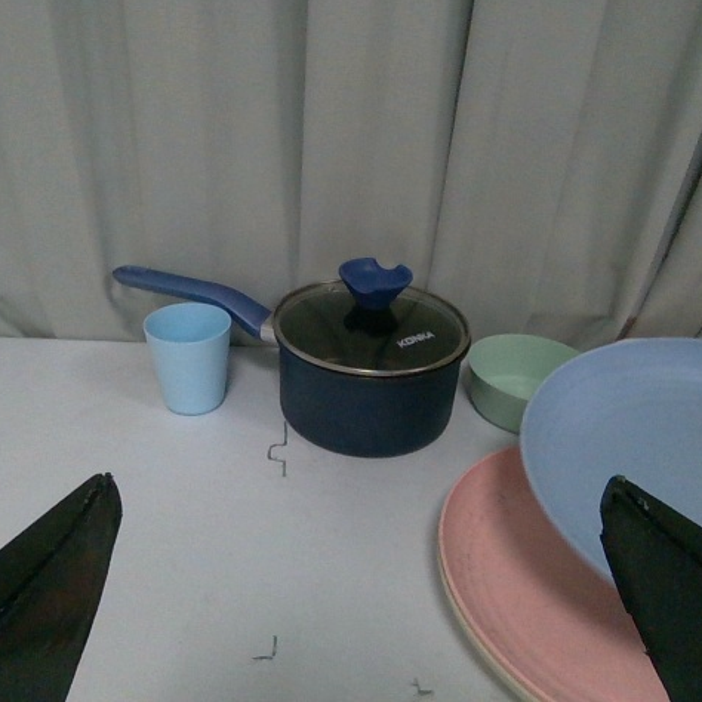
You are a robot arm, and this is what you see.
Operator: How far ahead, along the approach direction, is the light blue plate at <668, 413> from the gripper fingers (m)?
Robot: I'd say 0.277 m.
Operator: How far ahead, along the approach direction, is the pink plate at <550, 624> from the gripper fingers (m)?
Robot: I'd say 0.148 m.
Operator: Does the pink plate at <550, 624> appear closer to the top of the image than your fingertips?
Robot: No.
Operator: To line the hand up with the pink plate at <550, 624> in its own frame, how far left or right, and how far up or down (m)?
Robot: Shift 0.146 m to the right and 0.249 m down.
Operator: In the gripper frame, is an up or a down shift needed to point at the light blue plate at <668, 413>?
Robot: Shift down.
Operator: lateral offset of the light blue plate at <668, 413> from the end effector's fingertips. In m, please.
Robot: 0.269 m to the right or so.
